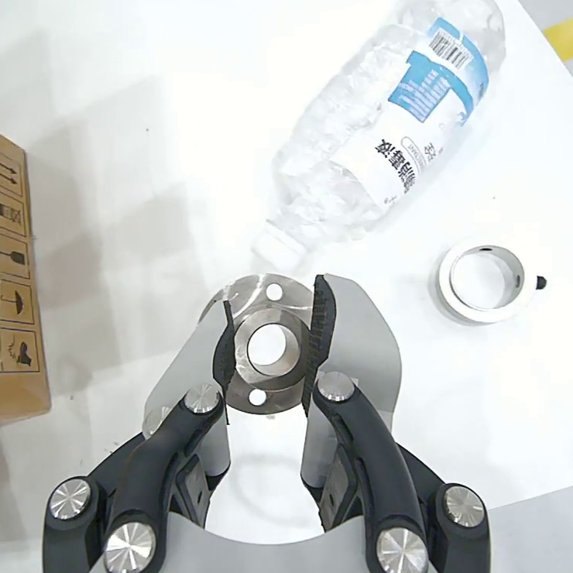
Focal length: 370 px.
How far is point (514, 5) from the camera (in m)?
0.23
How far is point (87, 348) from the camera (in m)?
0.28
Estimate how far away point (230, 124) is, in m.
0.27
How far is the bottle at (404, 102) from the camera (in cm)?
19.7
